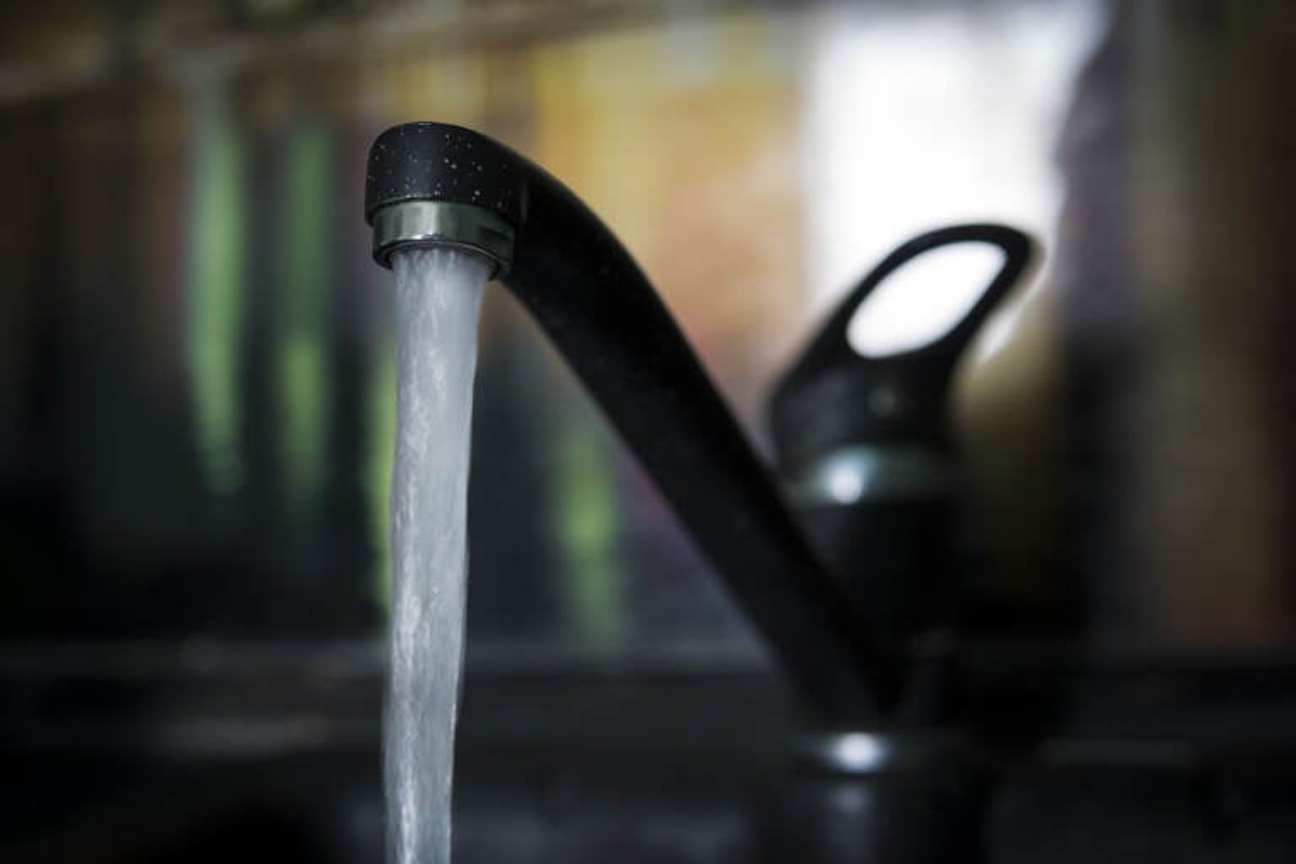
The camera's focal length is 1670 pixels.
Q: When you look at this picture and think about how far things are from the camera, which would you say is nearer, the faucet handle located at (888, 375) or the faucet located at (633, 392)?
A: The faucet
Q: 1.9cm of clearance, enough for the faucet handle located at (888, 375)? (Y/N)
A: N
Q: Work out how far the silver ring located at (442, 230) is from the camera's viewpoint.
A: 28.6cm
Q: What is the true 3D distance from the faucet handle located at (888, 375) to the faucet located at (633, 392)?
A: 11.1cm
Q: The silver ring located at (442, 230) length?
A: 2.4cm
